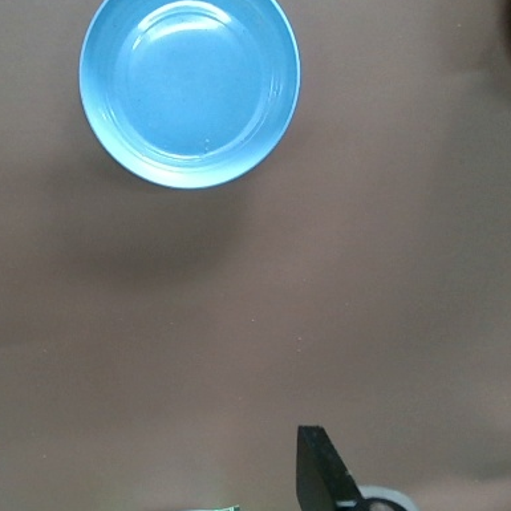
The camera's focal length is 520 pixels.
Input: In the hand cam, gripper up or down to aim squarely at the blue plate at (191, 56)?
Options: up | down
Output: up
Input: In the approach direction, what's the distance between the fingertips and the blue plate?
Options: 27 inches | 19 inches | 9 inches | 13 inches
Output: 13 inches
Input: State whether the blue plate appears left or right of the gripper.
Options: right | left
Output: right
